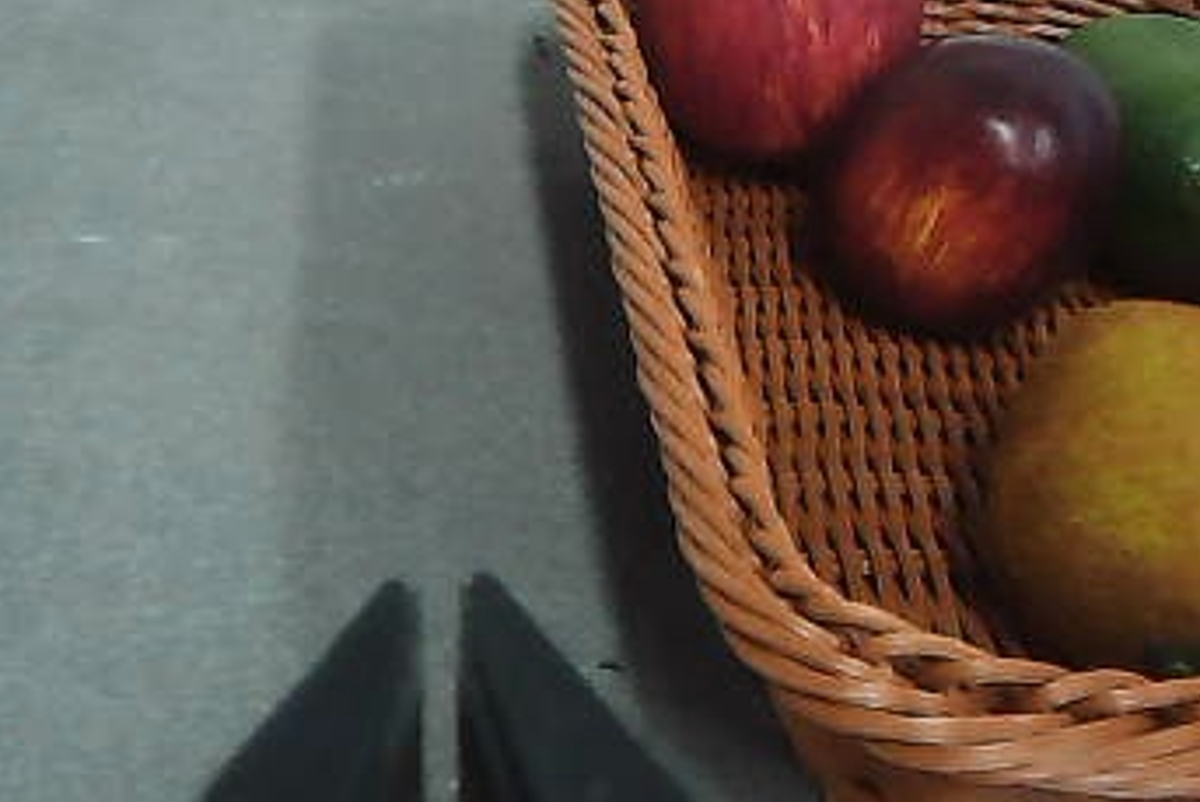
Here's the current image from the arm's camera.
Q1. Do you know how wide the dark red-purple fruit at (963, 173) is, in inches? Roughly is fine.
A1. 3

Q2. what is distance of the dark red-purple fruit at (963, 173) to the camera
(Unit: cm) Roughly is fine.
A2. 32

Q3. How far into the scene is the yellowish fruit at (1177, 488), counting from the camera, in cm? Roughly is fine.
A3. 25

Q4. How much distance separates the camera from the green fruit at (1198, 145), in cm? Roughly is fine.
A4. 35

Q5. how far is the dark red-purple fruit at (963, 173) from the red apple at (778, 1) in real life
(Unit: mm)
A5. 66

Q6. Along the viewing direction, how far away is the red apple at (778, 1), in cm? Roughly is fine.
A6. 37

